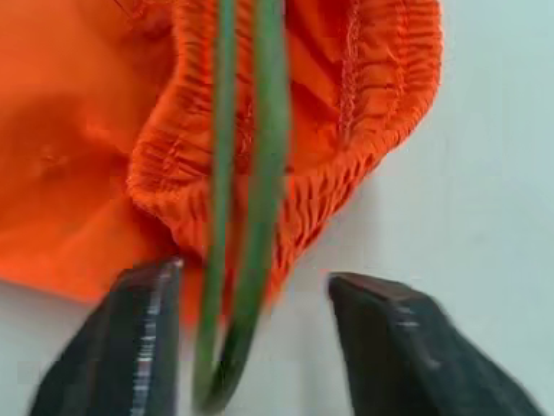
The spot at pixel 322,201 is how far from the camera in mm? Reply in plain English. About 115 mm.
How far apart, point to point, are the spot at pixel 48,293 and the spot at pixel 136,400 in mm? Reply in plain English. Best guess: 61 mm.
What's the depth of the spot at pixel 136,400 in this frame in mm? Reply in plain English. I'd say 60 mm.
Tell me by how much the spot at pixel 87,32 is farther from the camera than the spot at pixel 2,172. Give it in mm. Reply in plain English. Around 23 mm deeper.
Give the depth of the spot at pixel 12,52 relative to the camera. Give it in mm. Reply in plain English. 107 mm or so.
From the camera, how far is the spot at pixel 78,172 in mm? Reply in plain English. Around 111 mm.
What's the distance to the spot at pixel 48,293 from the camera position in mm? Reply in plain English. The camera is 112 mm from the spot at pixel 48,293.
